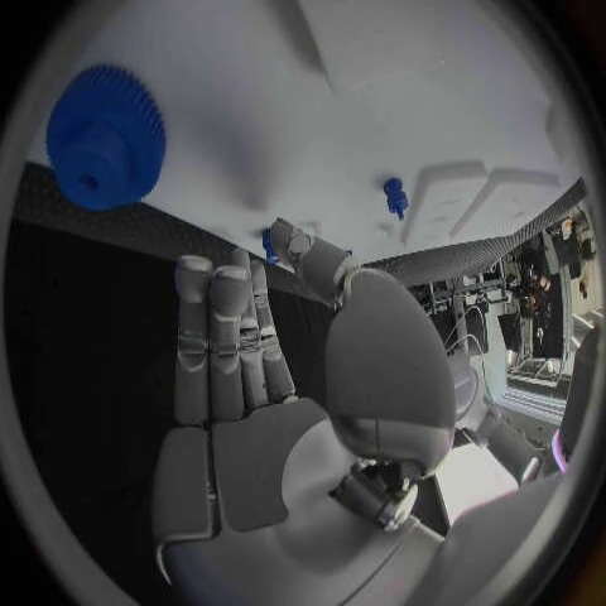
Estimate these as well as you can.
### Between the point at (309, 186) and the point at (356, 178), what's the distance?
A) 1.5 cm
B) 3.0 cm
B

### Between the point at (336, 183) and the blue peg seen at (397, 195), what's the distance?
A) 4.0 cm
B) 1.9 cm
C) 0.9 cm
A

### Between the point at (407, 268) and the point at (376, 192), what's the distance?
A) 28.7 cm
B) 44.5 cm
A

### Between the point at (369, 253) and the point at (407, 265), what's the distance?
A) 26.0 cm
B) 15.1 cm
B

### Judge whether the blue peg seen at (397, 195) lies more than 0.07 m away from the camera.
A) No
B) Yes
B

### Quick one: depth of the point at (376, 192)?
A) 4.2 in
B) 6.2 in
A

